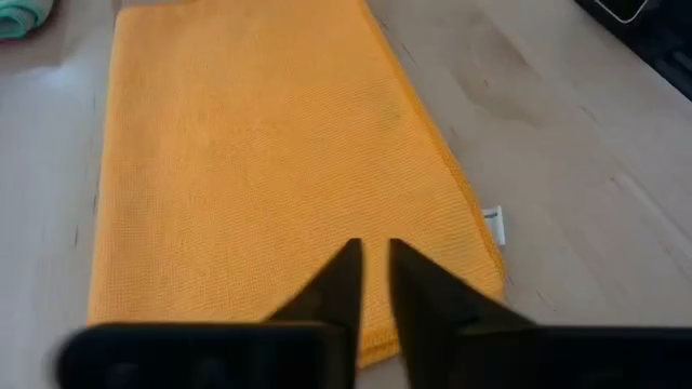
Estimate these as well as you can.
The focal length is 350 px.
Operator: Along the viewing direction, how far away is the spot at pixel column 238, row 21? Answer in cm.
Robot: 26.9
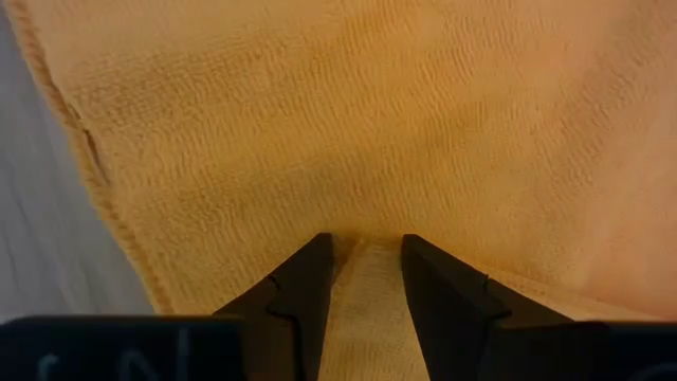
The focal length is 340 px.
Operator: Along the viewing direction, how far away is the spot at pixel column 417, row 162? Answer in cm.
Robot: 10.5
